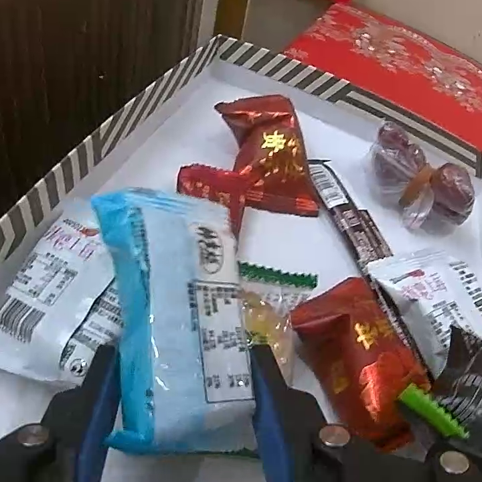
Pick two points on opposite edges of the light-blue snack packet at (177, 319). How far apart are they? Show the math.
True span ~ 3.1 cm
Opposite edges: (124, 323), (241, 315)
Span in pixels = sqrt((241 - 124)**2 + (323 - 315)**2) = 117 px
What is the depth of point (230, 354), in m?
0.103
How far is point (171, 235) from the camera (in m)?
0.110
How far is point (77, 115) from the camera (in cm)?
46.0
